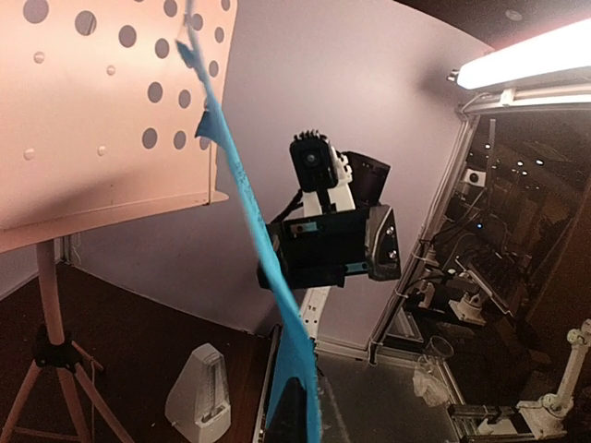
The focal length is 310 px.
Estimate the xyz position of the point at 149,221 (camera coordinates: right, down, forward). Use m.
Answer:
(-0.430, -0.026, 0.795)

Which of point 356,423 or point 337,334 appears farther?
point 337,334

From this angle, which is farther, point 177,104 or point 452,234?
point 452,234

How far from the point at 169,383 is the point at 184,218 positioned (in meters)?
0.42

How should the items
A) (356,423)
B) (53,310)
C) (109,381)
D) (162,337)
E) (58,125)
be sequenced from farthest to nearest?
(162,337) → (356,423) → (109,381) → (53,310) → (58,125)

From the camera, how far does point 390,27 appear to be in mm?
609

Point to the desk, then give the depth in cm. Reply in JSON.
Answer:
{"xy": [92, 120], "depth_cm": 19.0}

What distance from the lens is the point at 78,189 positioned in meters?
0.19

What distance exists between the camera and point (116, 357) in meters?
0.56

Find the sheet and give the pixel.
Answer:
(277, 277)

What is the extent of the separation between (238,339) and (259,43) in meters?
0.74

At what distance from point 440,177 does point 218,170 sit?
55.5 cm

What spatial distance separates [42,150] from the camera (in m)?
0.16

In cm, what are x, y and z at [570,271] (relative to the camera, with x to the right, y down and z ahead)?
(226.2, 34.5, 195.4)

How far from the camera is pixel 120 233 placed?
0.81m

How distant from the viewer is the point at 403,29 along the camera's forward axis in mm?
608

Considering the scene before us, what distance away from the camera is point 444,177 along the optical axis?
2.333ft

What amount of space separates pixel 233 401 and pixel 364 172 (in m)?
0.53

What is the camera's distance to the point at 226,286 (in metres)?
0.84
